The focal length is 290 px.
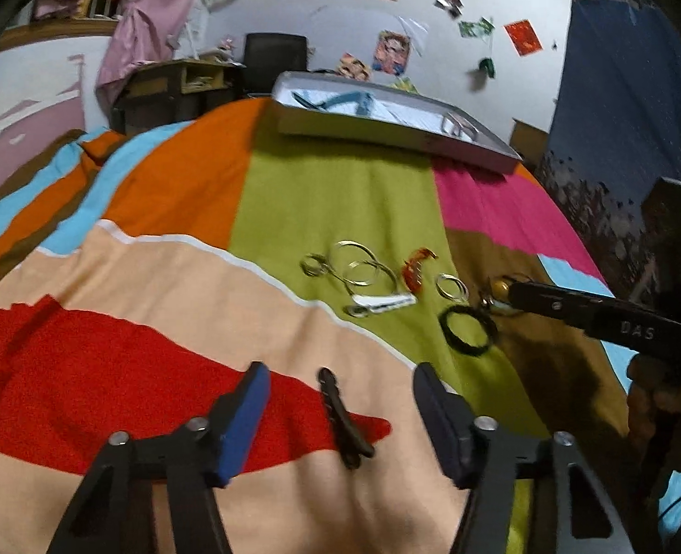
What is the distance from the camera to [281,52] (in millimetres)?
1436

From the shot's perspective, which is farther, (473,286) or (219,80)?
(219,80)

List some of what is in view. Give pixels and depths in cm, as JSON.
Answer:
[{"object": "black clip", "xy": [343, 419], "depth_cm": 12.1}]

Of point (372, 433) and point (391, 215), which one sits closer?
point (372, 433)

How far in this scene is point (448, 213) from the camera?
30.0 cm

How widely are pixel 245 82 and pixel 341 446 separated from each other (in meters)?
1.90

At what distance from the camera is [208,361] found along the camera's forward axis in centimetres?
13.8

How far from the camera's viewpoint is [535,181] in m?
0.41

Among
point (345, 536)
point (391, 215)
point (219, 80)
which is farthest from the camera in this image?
point (219, 80)

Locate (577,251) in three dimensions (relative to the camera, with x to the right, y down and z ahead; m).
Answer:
(0.374, -0.047, 0.336)

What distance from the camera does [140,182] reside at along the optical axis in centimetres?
21.2

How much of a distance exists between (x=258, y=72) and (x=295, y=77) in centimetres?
143.6

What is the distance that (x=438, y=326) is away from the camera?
0.656ft

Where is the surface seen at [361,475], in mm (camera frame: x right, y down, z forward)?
(9, 88, 105)

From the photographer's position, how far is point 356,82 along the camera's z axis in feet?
1.44

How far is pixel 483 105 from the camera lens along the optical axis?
1.83 metres

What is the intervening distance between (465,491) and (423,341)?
105 millimetres

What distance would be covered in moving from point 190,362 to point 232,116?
1.033 feet
